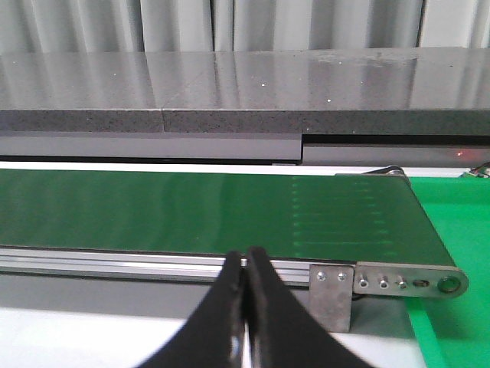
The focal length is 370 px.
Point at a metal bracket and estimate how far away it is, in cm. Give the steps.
Location: (331, 280)
Endpoints: (309, 298), (351, 298)
Apparent size = 351 - 309 = 42 px
Actual size ≈ 3.2 cm
Distance from the camera = focal length · actual size / apparent size = 370 · 3.2 / 42 = 28.2 cm
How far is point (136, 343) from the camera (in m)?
0.312
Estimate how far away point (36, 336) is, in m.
0.323
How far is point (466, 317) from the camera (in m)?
0.316
